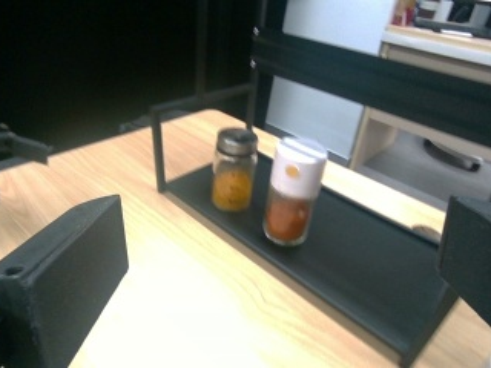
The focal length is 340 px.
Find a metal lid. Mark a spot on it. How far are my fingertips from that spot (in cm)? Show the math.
Where the fingertips would meet: pixel (279, 203), depth ≈ 11.2 cm
Metal lid: pixel (237, 143), depth ≈ 41.6 cm
Forward = object depth − fingertip depth = 41.6 − 11.2 = 30.4 cm
Right of the fingertips ≈ -2.8 cm
Down from the fingertips ≈ -5.7 cm
Straight-line distance = √(forward² + right² + down²) = √(30.4² + (-2.8)² + (-5.7)²) = 31.1 cm
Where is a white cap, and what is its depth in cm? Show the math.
Location: (293, 190)
Edge pixels: (293, 197), (303, 140)
Apparent size = √((303 − 293)² + (197 − 140)²) = 58 px
Physical size ≈ 6.5 cm
Distance = focal length × physical size ÷ apparent size = 340 × 6.5 ÷ 58 = 38.1 cm
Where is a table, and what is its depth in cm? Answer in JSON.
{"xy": [56, 193], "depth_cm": 51.2}
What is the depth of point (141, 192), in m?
0.532
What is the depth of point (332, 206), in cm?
50.0
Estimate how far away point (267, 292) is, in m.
0.385
